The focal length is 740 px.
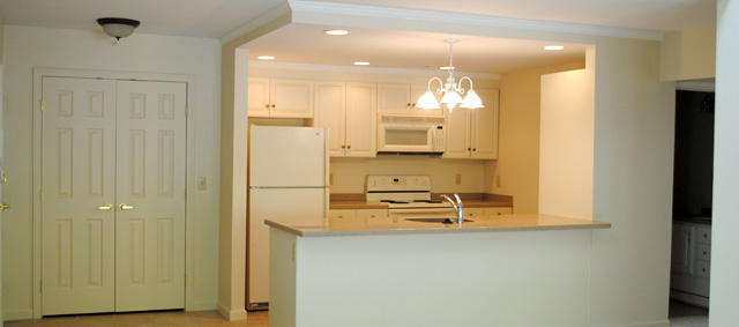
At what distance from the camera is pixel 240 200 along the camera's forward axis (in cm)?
567

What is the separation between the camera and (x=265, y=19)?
487 centimetres

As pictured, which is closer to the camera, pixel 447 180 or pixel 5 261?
pixel 5 261

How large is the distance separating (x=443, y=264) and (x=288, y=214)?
170 centimetres

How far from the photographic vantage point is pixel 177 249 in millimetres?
5926

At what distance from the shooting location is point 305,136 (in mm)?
6008

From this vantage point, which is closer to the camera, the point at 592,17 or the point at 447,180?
the point at 592,17

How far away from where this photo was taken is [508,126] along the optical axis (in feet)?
23.6

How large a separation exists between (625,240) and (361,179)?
9.01ft

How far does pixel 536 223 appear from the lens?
16.2 feet

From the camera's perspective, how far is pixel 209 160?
5973mm

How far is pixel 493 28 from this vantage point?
487 centimetres

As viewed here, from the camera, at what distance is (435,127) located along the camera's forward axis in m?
7.08

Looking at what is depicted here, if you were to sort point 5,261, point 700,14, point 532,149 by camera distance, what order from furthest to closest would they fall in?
1. point 532,149
2. point 5,261
3. point 700,14

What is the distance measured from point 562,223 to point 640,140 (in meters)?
0.93

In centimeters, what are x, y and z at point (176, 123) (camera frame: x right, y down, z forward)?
(-154, -32, 587)

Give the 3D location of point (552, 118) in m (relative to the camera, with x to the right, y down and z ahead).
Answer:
(1.38, -0.34, 5.55)

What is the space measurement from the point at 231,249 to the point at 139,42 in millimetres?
1755

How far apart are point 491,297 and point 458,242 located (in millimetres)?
447

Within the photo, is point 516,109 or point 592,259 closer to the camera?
point 592,259

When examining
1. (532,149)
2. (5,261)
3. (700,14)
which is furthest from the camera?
(532,149)

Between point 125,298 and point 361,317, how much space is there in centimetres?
228

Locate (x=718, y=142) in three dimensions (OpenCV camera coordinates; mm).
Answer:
(1777, -106, 3756)
